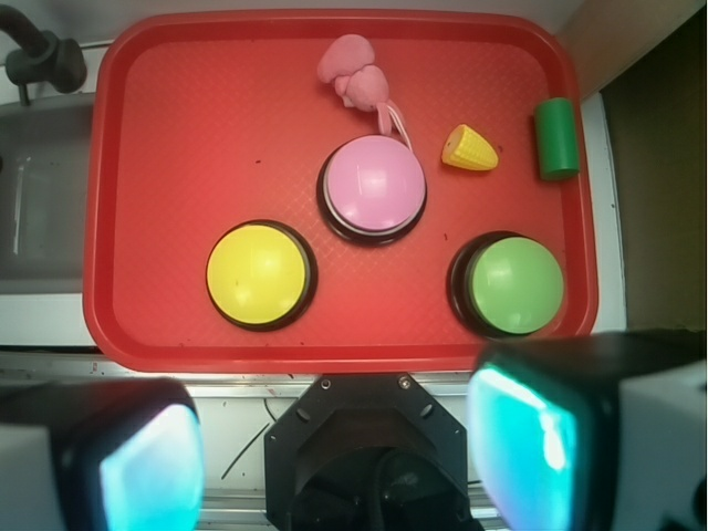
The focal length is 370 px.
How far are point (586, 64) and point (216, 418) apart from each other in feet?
1.384

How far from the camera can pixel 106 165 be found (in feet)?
0.958

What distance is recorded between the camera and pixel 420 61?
1.005ft

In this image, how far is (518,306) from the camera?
258mm

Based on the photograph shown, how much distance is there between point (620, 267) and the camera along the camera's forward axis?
0.968 ft

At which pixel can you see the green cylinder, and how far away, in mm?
(556, 139), 278 mm

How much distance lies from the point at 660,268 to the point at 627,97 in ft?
0.467

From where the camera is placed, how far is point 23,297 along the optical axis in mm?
299

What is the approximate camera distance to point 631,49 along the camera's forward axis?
23.3cm

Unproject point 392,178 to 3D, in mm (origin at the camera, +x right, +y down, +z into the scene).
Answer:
(40, -65, 258)

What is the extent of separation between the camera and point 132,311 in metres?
0.291

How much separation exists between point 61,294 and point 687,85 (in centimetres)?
50.9

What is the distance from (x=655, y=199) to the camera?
26.1 cm

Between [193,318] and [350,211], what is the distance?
151 millimetres

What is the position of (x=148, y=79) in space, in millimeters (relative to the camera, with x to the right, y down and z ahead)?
(-164, -167, 306)

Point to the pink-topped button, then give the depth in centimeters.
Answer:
[374,188], 25.8 centimeters
